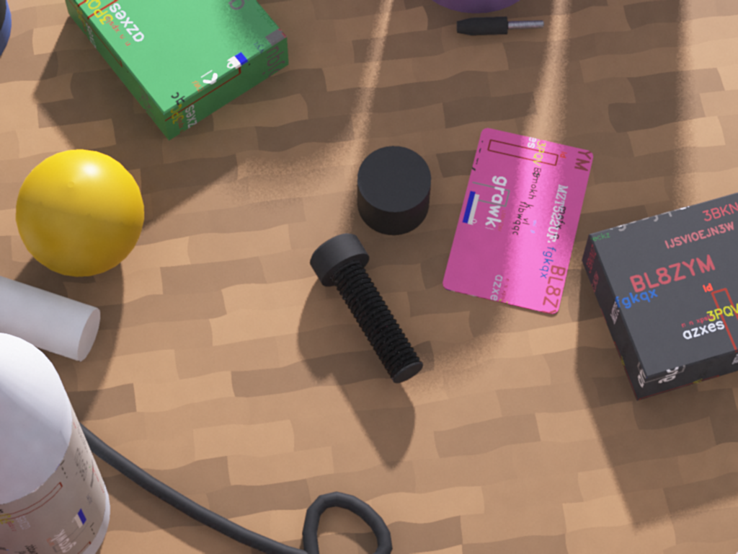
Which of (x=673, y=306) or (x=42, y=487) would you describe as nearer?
(x=42, y=487)

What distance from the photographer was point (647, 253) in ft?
2.629

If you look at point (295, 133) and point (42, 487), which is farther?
point (295, 133)

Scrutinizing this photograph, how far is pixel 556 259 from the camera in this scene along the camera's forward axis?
0.831 meters

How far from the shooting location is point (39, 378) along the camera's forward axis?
650 mm

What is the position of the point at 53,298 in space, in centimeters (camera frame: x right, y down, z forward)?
(-13.9, 0.9, 79.8)

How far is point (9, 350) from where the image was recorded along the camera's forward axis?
0.642 metres

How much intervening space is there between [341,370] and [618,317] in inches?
4.92

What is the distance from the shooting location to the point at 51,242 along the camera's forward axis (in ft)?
2.577

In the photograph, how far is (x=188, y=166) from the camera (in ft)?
2.791

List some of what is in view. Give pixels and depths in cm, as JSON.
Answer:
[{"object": "bolt", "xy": [365, 303], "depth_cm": 80.3}, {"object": "card", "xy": [518, 221], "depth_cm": 83.9}]

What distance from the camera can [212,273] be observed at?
82.8cm

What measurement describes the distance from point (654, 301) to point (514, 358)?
0.224 feet

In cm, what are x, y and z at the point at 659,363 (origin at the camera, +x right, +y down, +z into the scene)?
(12.5, 3.7, 78.0)

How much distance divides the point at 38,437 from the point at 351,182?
9.86 inches

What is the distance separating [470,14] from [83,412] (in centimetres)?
27.2

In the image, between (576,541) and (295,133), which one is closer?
(576,541)

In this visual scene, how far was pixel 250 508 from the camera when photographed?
2.571 feet
